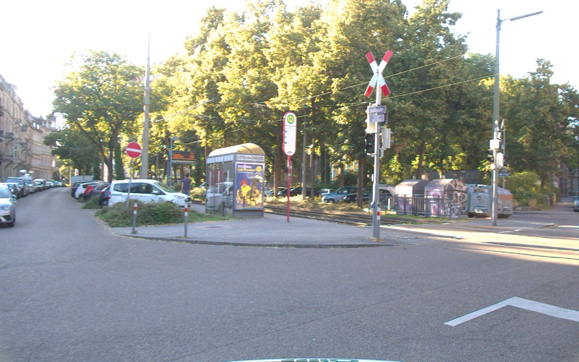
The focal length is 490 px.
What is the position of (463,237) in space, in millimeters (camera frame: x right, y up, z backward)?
(4936, -1663, -14250)

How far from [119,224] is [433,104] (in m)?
18.8

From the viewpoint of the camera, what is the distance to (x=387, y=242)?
41.7ft

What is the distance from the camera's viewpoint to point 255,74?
36475 millimetres

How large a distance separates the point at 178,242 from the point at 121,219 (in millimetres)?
6143

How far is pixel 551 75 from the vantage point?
46.0 meters

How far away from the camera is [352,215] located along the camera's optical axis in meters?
26.1

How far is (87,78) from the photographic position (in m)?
37.0

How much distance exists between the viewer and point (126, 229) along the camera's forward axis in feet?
52.6

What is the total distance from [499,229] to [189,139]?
49.0m

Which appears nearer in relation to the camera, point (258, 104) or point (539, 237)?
point (539, 237)

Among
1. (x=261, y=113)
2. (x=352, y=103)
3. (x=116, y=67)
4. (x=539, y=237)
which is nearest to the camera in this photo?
(x=539, y=237)

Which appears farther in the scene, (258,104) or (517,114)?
(517,114)

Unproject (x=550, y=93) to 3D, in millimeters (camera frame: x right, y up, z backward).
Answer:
(24940, 7851, -47412)

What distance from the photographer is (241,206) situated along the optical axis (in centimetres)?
1996

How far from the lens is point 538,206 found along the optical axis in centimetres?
3821

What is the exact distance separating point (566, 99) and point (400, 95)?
2657cm

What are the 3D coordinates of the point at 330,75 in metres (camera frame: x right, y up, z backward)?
(2.10, 5.72, -28.44)

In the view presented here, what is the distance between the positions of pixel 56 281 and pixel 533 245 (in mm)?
10972

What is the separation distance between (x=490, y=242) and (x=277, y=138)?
2835 cm

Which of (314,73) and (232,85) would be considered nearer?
(314,73)

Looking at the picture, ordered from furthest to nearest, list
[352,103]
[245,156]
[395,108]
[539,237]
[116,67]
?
[116,67], [352,103], [395,108], [245,156], [539,237]

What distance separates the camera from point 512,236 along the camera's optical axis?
14747 mm
